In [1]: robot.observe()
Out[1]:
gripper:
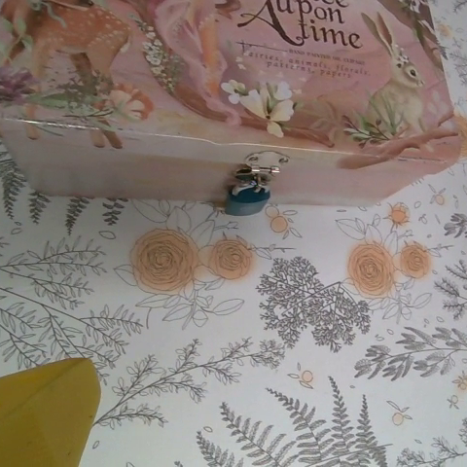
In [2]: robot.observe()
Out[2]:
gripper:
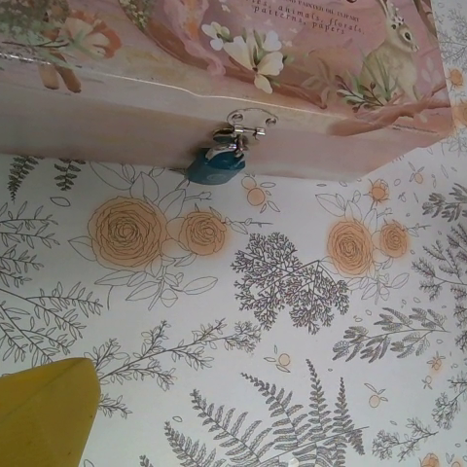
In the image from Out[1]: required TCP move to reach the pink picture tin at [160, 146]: Left 2.1 inches, up 1.3 inches, forward 3.8 inches.
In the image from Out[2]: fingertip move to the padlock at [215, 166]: Left 1.3 inches, up 0.8 inches, forward 4.6 inches.
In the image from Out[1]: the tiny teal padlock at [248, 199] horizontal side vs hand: Left.
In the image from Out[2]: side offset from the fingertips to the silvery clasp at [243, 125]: Left 0.7 inches.
